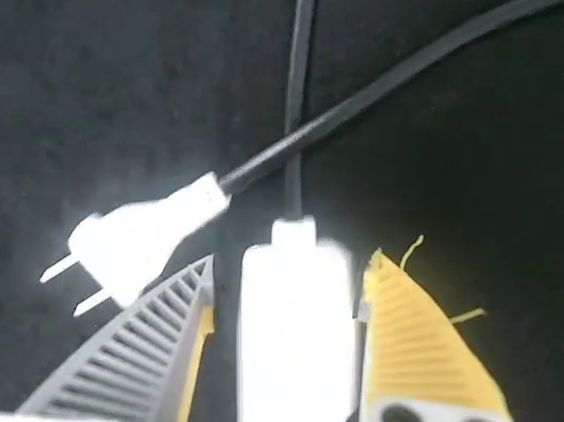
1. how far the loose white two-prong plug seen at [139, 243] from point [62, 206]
around 2.7 cm
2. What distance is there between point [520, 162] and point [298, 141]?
around 5.6 cm
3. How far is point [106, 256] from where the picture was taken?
around 11.2 cm
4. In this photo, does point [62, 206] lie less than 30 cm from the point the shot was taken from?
yes
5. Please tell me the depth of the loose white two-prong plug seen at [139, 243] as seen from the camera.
around 11.1 cm
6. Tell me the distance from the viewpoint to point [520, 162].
around 12.0 cm
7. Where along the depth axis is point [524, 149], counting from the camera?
around 11.9 cm
